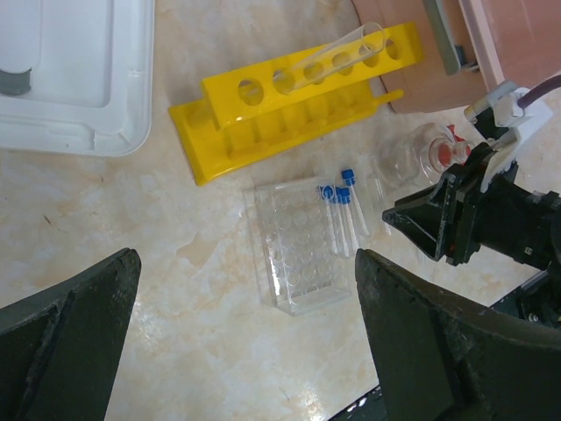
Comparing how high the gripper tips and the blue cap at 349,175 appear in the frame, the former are lower.
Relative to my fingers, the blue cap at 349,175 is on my right.
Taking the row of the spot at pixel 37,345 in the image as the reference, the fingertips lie above it.
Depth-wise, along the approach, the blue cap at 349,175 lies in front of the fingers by 228 millimeters.
